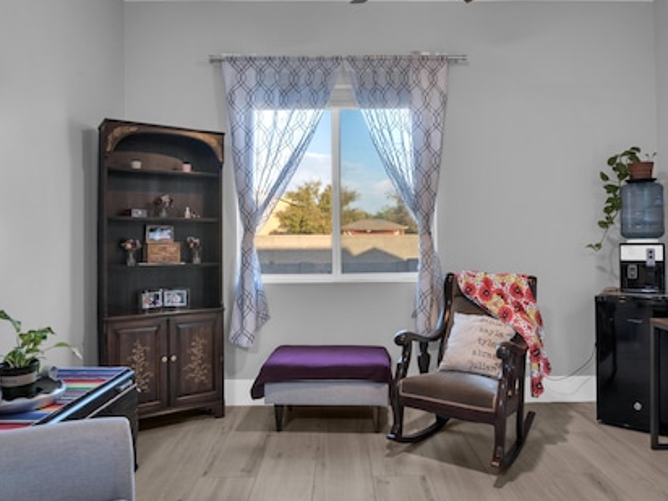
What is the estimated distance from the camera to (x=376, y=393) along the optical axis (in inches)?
127

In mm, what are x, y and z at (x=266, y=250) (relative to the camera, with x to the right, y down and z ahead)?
(-516, -8, 3958)

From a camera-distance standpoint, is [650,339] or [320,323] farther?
[320,323]

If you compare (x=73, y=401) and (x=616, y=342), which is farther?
(x=616, y=342)

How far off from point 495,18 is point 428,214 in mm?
1616

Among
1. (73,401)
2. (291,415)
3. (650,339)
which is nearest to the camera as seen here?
(73,401)

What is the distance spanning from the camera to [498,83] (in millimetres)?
3762

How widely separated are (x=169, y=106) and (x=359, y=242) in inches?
70.2

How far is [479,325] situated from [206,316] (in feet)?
5.93

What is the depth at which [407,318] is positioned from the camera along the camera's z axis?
151 inches

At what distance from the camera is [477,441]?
314cm

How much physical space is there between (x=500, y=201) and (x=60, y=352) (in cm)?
311

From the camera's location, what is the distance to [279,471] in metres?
2.82

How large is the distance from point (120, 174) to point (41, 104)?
823mm

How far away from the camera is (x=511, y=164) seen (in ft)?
12.4

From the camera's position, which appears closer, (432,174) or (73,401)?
(73,401)

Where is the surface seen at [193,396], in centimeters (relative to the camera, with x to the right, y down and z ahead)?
(-93, 97, 350)

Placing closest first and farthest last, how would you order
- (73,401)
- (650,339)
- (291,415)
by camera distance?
(73,401)
(650,339)
(291,415)

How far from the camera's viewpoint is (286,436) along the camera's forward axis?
10.8ft

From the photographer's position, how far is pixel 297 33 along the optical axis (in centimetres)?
379

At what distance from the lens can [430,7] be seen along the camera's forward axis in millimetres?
3729

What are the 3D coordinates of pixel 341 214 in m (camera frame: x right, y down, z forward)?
(0.06, -0.29, 3.93)

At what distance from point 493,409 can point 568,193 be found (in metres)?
1.93
